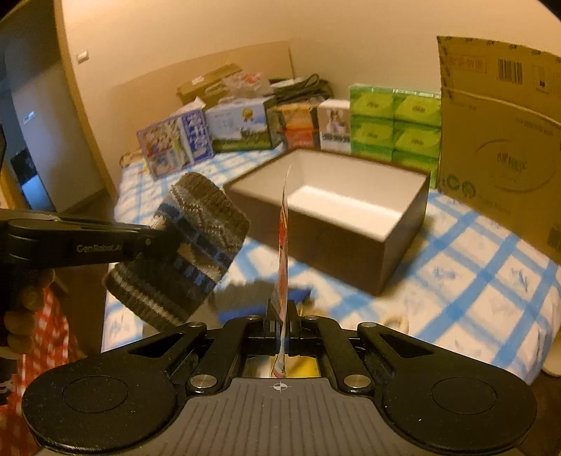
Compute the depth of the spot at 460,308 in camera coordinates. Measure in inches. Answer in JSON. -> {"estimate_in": 12.7}
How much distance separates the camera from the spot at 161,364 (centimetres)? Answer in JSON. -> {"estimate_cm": 6.0}
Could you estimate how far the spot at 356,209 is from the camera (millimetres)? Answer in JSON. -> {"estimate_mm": 572}
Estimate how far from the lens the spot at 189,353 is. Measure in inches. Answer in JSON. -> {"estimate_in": 2.9}
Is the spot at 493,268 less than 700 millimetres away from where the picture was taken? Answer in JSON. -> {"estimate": true}
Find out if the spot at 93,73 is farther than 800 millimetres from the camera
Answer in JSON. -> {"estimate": true}
